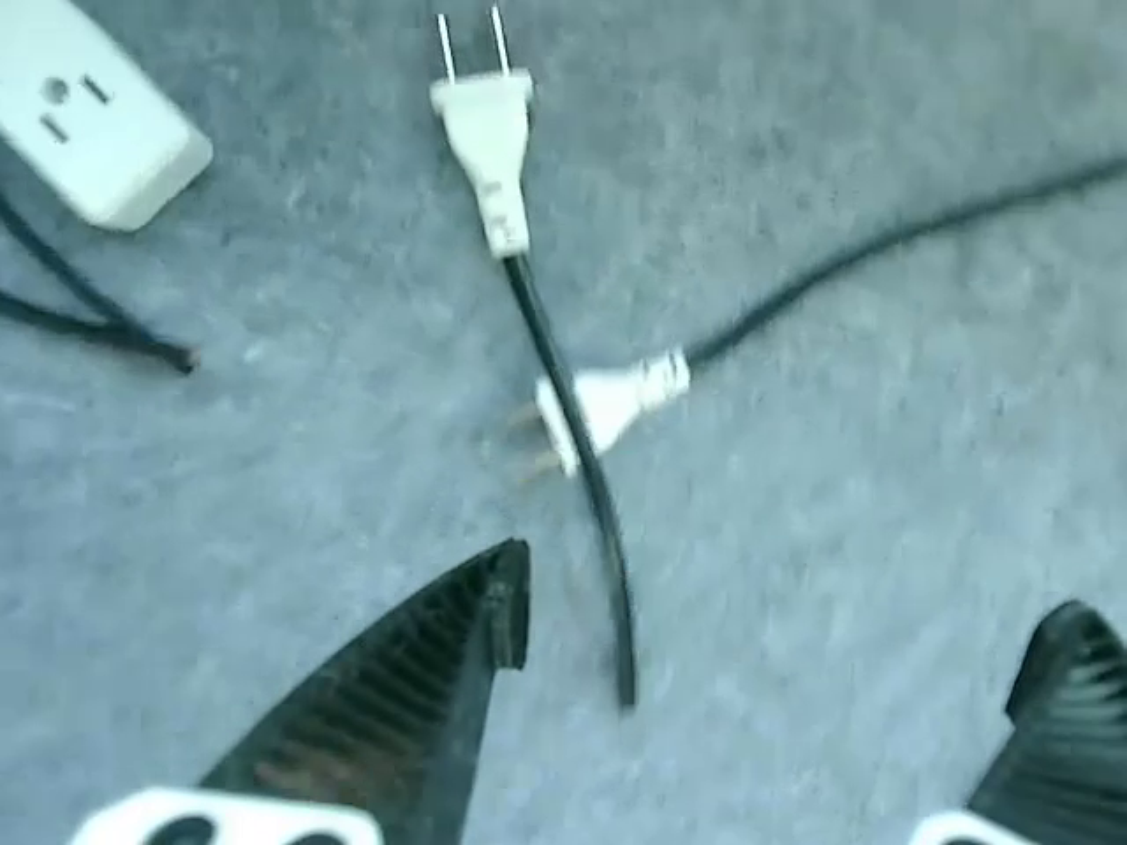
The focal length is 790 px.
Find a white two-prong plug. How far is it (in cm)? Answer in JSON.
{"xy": [617, 396], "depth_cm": 20.9}
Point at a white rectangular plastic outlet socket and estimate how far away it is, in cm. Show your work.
Pixel: (83, 113)
Endpoints: (25, 159), (129, 58)
Size in pixels = √((129 - 25)² + (159 - 58)²) = 145 px
Real size ≈ 3.3 cm
Distance from the camera = focal length · real size / size in pixels = 790 · 3.3 / 145 = 18.0 cm
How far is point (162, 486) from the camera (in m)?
0.20
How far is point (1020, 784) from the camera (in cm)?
8.0
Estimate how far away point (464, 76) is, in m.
0.19
